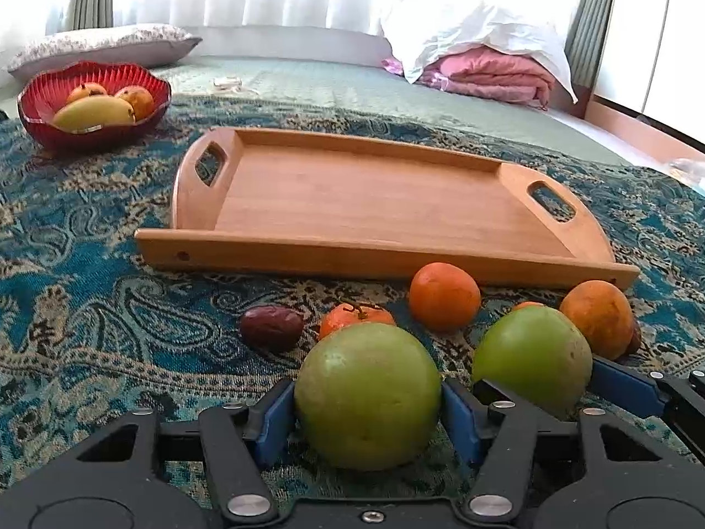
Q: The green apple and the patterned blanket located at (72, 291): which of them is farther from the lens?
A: the patterned blanket
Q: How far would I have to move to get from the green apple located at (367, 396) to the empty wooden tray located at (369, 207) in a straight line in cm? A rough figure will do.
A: 23 centimetres
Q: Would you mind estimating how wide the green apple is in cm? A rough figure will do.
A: 5 centimetres
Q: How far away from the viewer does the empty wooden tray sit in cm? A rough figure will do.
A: 33 centimetres
